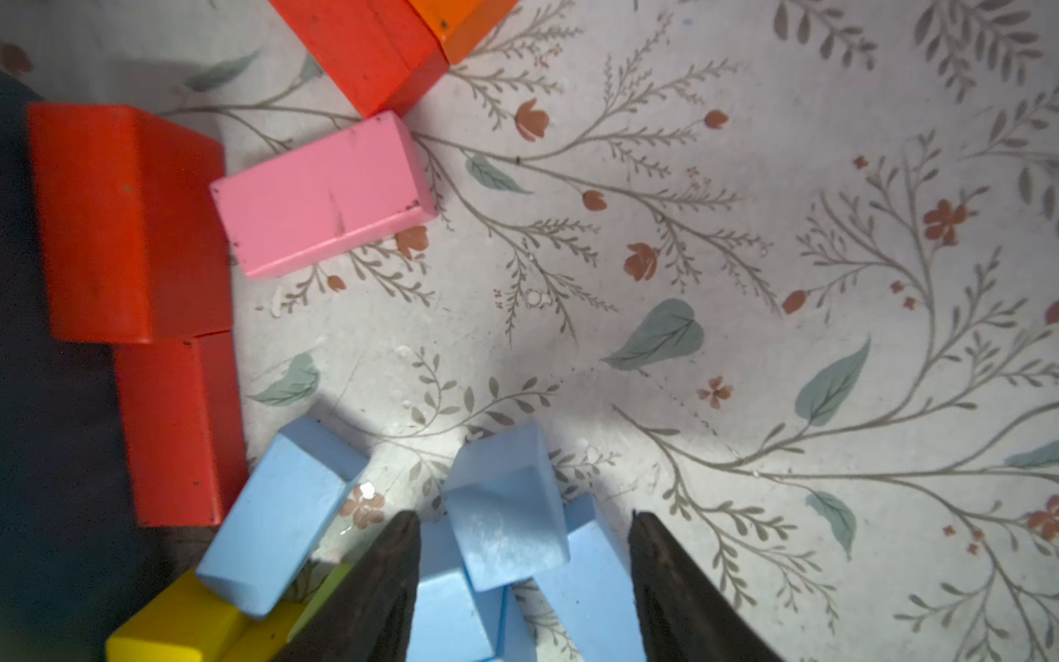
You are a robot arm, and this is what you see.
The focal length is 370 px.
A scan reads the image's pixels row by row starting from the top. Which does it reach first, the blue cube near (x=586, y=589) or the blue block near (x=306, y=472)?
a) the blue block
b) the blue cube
a

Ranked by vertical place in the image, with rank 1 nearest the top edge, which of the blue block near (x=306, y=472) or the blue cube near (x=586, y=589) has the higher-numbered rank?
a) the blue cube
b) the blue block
a

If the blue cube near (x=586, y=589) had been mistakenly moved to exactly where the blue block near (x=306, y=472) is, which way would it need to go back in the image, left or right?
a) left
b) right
b

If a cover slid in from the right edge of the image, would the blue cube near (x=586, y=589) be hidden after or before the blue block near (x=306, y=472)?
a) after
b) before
b

